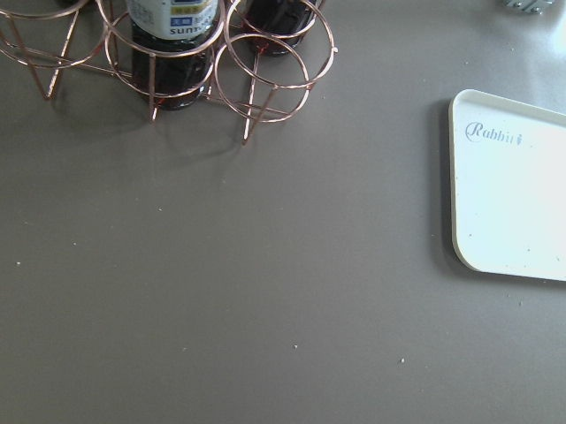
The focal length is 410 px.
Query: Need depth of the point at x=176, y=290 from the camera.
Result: 35.9 cm
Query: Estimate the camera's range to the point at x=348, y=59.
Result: 46.7 cm
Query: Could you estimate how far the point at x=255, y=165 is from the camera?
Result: 40.6 cm
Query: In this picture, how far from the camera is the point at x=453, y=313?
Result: 43.8 cm
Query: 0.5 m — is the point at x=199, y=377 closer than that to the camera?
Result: yep
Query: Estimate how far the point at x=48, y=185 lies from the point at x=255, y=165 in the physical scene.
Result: 18.2 cm
